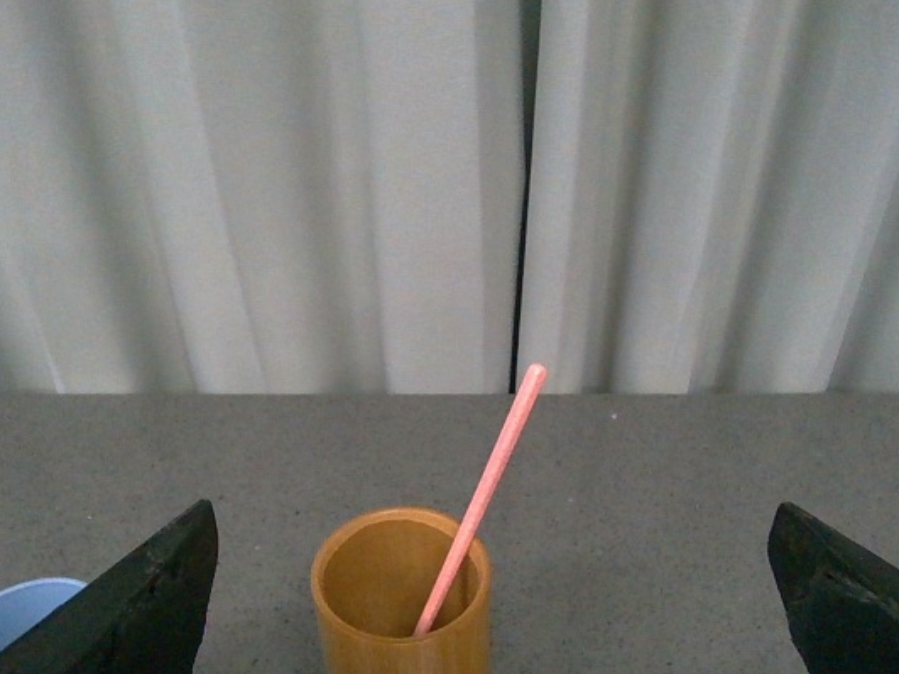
### If you walked around to the far side and faced the camera, would the blue cup near 9,614 be on your left or right relative to the thin pink chopstick near 534,377?
right

### If you removed whichever of the blue cup near 9,614 or the thin pink chopstick near 534,377 is further right in the image, which would remain?
the blue cup

